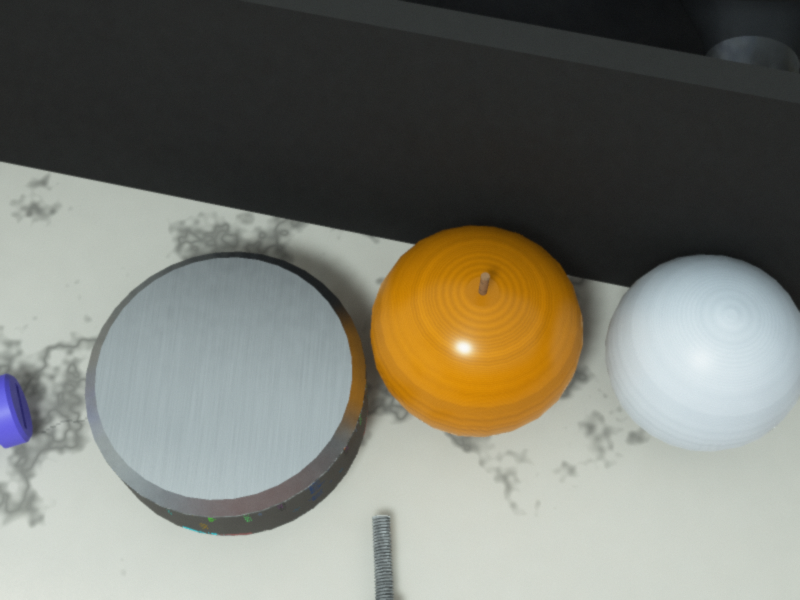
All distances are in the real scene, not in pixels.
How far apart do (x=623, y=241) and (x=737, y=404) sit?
67 millimetres

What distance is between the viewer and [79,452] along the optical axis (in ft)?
1.199

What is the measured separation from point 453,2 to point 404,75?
142 millimetres

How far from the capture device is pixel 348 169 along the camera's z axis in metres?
0.357

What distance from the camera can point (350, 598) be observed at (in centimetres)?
34.7

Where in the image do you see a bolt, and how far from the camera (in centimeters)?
(382, 557), 34.5 centimeters

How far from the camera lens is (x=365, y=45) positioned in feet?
0.968

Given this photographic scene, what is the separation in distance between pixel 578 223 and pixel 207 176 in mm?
126

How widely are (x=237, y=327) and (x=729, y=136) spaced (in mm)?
153

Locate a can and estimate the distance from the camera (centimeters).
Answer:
[229,393], 33.7 centimeters

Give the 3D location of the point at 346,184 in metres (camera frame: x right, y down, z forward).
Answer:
(-0.017, -0.037, 0.366)

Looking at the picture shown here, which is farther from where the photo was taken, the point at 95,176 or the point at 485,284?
the point at 95,176

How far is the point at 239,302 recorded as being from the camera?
0.348 meters

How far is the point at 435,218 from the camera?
37.4 centimetres

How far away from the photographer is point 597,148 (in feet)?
1.033

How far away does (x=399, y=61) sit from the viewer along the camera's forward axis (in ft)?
0.978

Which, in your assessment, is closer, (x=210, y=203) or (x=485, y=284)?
(x=485, y=284)

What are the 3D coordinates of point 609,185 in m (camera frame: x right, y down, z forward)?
(0.061, -0.034, 0.331)

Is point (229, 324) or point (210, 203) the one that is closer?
point (229, 324)
